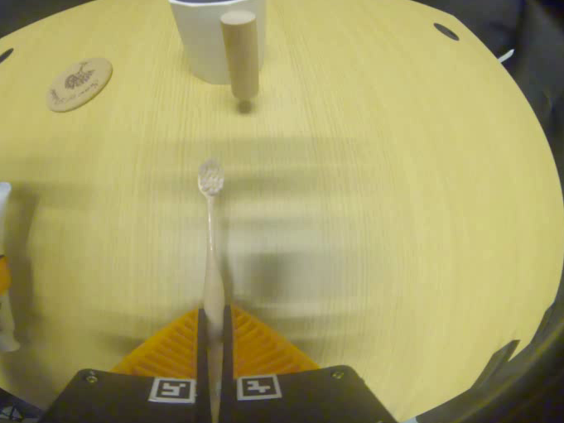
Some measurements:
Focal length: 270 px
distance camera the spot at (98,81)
~212 mm.
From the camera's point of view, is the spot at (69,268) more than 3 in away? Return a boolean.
True
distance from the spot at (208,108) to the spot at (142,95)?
~75 mm.
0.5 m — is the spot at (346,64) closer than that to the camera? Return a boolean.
True
